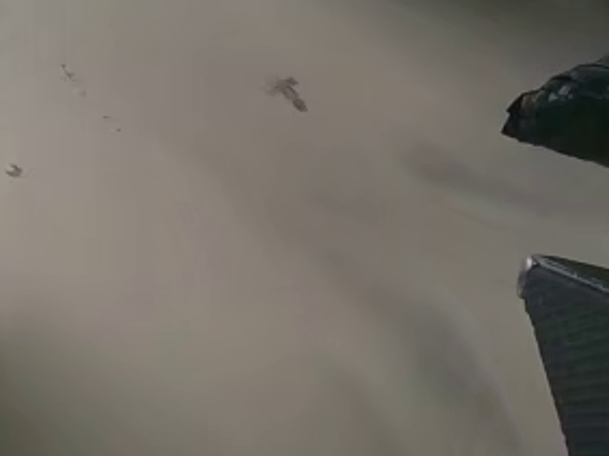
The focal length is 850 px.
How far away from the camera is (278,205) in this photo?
136mm

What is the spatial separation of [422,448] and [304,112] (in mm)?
64

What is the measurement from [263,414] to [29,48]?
74 mm

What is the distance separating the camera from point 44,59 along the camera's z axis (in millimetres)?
139

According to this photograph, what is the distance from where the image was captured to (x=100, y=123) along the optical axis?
134 millimetres

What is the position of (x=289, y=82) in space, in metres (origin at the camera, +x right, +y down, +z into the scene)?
(-0.003, -0.027, 0.157)

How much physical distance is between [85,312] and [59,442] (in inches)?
0.76

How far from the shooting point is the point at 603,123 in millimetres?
131

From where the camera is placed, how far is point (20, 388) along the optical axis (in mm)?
101

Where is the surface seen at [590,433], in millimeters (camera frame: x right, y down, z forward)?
(29, 22, 94)

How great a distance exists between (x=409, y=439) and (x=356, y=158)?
5.2 cm

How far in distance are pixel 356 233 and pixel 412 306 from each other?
0.049 ft

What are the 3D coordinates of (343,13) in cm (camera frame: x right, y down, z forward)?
(0.7, -4.4, 17.8)

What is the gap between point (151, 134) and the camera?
13.6 centimetres

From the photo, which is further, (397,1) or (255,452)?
(397,1)

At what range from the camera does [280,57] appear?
0.162 metres

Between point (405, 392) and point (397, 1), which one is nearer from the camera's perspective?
point (405, 392)

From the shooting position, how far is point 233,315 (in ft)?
0.393

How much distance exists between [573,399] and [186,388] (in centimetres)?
4.6

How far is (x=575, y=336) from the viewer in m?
0.098
